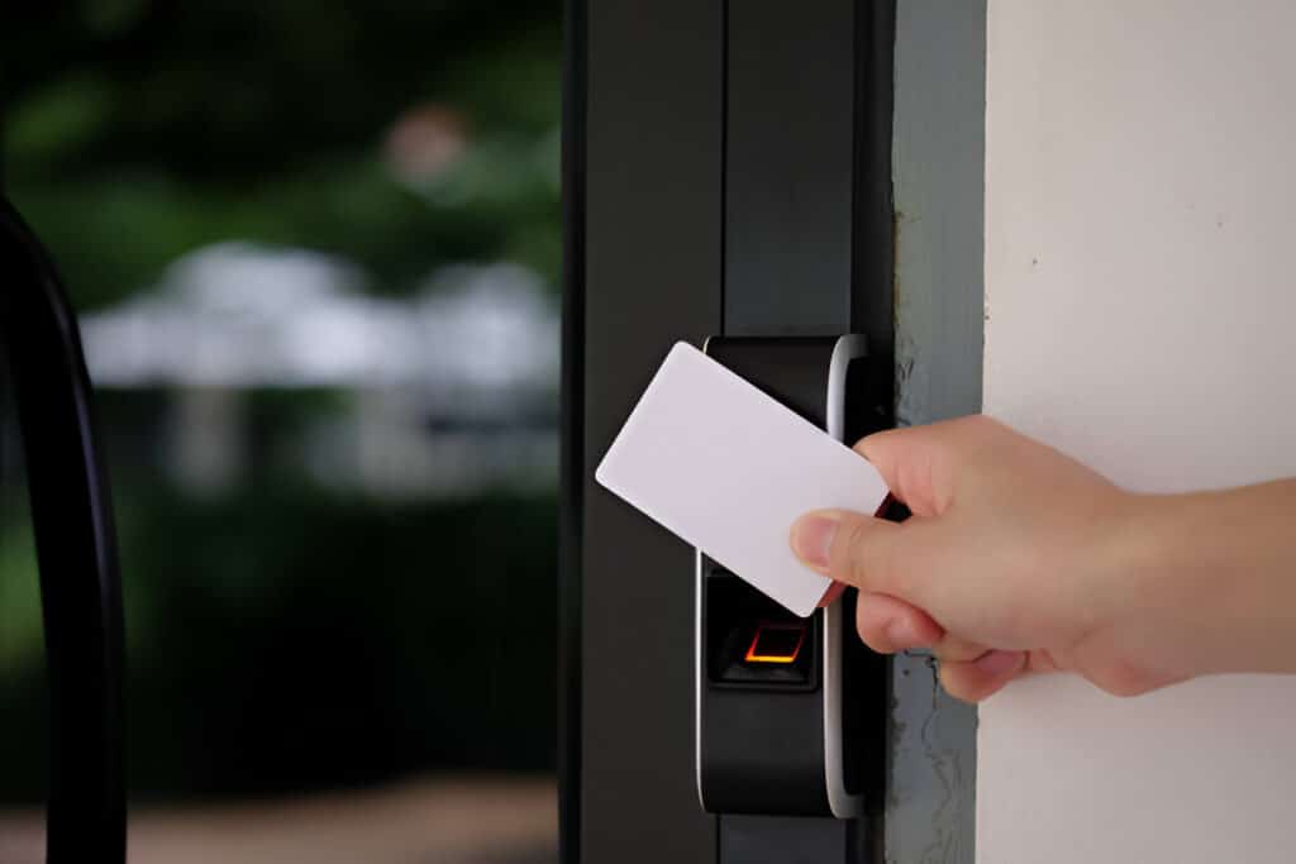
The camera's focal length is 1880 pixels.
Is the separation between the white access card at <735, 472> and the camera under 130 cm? Yes
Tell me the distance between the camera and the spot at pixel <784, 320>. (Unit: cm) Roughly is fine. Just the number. 72
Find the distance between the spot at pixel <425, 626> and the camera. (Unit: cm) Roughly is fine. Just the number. 88
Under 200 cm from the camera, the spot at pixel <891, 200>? Yes
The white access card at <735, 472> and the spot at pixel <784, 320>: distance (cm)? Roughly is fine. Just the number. 10
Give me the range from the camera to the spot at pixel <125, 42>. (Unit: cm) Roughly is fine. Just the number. 94
